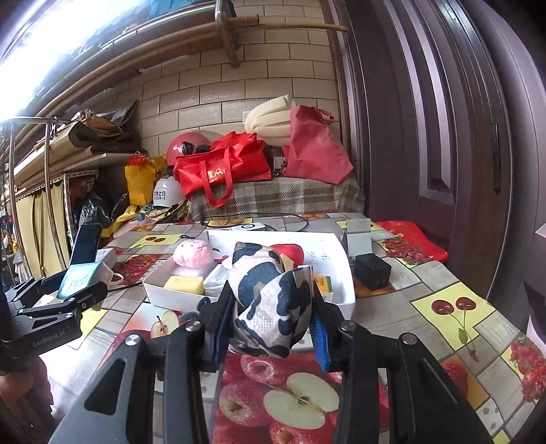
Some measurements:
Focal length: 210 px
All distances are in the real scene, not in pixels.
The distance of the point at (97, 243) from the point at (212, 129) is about 0.951 m.
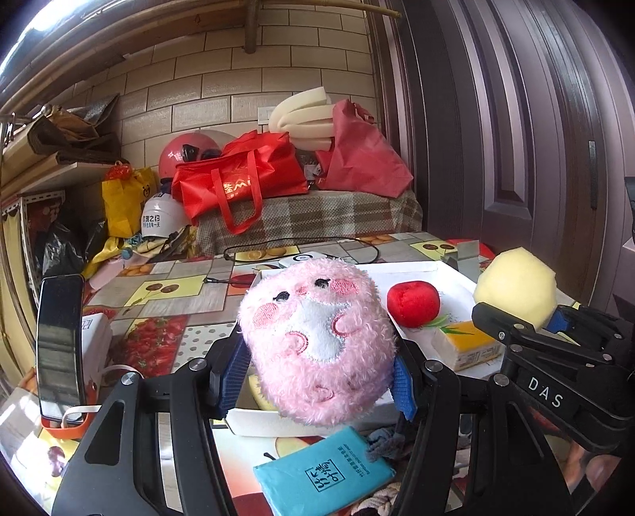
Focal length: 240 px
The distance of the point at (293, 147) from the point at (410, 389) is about 0.797 m.
